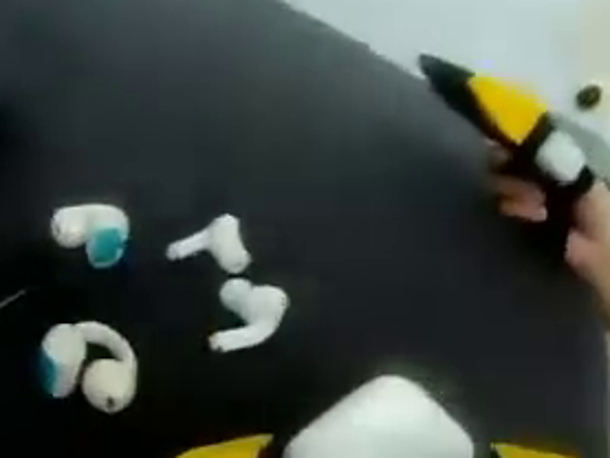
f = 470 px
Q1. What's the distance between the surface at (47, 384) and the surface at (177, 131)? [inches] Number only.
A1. 6.6

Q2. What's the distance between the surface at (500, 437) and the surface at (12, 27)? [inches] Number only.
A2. 14.8

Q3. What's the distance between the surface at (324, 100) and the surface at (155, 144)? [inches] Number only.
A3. 7.7

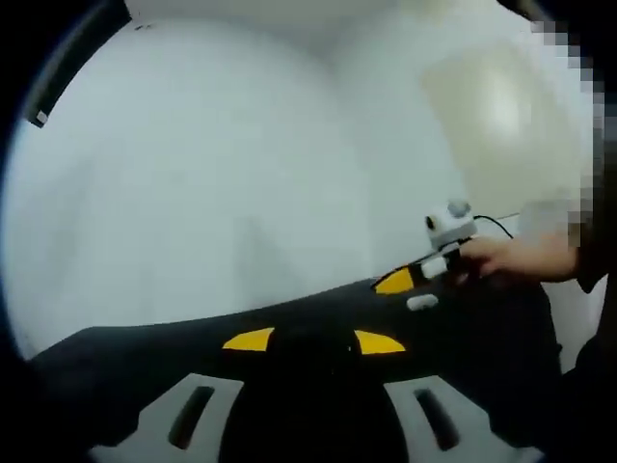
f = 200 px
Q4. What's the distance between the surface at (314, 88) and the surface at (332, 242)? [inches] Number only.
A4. 34.2

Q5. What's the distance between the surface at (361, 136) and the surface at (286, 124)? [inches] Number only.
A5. 15.2

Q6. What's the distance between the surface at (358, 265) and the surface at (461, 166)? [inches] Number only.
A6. 24.1

